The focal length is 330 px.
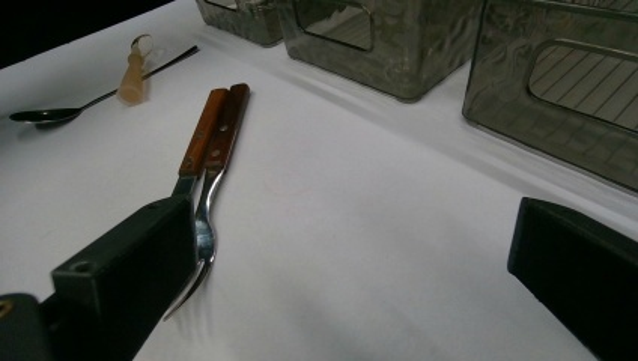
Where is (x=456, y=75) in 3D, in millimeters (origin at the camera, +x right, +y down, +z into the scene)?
(104, -79, 246)

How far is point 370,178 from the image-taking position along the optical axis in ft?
0.632

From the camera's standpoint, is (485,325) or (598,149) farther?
(598,149)

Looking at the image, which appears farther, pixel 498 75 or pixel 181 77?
pixel 181 77

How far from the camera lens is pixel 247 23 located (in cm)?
33.3

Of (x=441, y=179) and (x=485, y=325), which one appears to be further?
(x=441, y=179)

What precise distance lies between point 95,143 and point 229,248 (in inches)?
7.24

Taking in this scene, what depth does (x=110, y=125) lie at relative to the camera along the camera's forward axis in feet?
0.951

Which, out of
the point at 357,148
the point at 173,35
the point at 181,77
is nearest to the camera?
the point at 357,148

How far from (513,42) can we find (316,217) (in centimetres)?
13.5

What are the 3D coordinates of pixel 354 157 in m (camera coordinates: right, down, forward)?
(0.023, -0.015, 0.207)

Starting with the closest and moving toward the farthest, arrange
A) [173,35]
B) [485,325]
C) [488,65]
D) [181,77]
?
[485,325] → [488,65] → [181,77] → [173,35]

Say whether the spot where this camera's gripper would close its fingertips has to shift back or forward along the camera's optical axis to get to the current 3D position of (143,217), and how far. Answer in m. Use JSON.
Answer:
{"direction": "back", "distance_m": 0.035}

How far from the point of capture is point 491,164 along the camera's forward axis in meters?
0.183

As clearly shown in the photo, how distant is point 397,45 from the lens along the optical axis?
8.32 inches

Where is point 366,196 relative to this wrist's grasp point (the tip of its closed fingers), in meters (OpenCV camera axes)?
(0.018, 0.002, 0.072)

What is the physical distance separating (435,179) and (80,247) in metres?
0.215

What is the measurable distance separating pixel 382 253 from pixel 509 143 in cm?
10.5

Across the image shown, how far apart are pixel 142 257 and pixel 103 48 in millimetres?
470

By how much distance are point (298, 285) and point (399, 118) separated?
0.132m

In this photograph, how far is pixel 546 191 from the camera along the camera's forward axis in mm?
166

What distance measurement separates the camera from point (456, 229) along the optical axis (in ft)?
0.526

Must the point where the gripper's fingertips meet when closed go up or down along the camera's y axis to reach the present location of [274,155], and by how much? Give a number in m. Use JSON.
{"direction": "up", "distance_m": 0.023}

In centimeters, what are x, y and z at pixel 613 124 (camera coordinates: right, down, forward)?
(14.0, -2.7, 15.4)

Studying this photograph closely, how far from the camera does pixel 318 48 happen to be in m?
0.270

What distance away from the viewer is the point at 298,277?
6.25 inches

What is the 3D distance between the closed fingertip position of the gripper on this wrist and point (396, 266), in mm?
60
